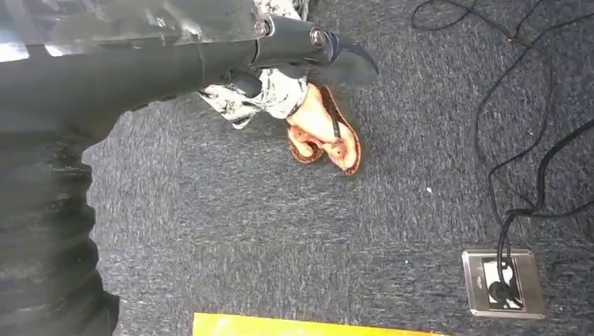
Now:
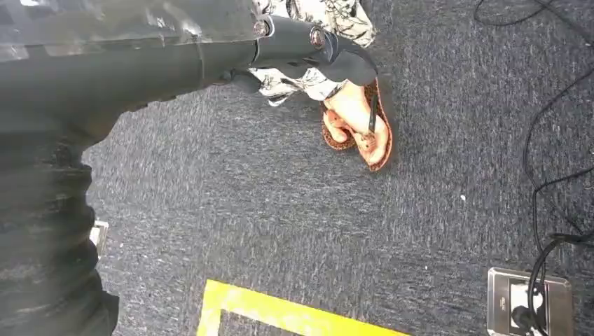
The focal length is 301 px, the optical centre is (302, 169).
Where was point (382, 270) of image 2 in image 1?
[367, 271]
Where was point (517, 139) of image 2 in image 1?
[467, 129]
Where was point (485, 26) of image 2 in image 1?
[422, 31]
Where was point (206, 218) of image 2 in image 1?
[184, 249]
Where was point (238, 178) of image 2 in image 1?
[212, 204]
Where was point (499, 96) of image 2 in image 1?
[445, 92]
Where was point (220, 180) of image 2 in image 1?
[195, 209]
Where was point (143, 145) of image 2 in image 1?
[107, 185]
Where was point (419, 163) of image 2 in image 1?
[385, 164]
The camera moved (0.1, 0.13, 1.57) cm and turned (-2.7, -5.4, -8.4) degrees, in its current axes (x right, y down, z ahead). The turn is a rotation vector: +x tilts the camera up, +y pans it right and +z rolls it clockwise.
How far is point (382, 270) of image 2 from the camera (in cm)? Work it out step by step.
Same point in image 1: (367, 271)
Lens distortion: small
Corrected for the turn = (367, 271) rotated by (2.7, 5.4, 8.4) degrees = (381, 268)
Disparity in y = 268 - 270 = -2 px, too small to triangulate
Estimated depth: about 61.6 cm
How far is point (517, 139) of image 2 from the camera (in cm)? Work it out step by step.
Same point in image 1: (467, 129)
Lens distortion: small
Corrected for the turn = (467, 129) rotated by (2.7, 5.4, 8.4) degrees = (513, 140)
Disparity in x = 513 - 517 = -4 px, too small to triangulate
Estimated depth: about 56.2 cm
